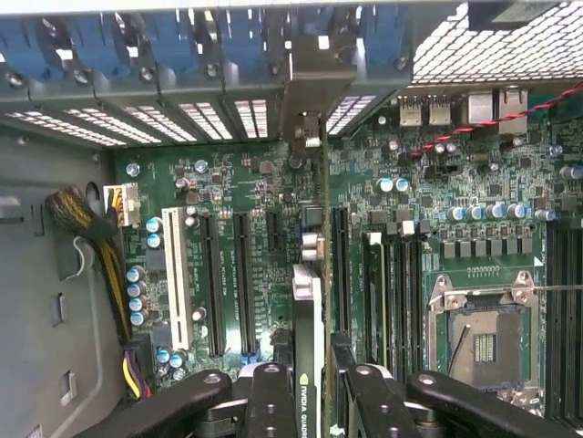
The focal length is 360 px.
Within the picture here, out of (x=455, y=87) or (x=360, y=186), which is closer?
(x=455, y=87)

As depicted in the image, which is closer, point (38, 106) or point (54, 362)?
point (38, 106)

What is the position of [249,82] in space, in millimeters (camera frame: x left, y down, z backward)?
(13, -45, -115)

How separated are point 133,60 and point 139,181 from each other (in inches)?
4.82

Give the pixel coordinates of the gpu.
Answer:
[307, 318]

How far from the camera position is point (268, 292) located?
23.1 cm

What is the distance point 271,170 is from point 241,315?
9.3cm

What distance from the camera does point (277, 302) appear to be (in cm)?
23.1

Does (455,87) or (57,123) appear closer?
(57,123)

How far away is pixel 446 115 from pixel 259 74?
14.2 centimetres

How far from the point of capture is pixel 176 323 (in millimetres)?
217

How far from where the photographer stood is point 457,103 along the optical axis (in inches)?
8.25

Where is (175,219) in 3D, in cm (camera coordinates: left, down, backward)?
(6.9, -0.2, -21.3)

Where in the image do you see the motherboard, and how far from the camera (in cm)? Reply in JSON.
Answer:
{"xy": [438, 182], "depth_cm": 23.1}

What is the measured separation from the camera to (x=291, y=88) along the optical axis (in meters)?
0.114

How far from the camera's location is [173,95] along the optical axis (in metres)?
0.117

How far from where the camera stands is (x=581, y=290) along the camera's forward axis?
0.782 ft

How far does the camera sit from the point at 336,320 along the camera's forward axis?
0.758ft

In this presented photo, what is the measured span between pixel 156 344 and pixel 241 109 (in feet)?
0.528
